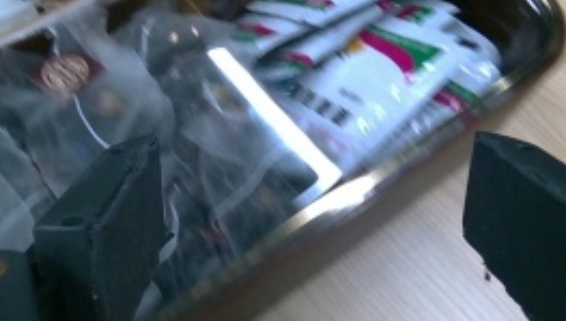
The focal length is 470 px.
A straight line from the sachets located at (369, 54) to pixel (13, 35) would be 14 centimeters long.
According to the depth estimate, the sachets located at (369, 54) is 19 centimeters from the camera.
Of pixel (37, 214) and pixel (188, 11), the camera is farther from pixel (188, 11).
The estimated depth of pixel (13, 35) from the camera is 17 centimeters.
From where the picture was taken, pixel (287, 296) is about 19 centimeters away.
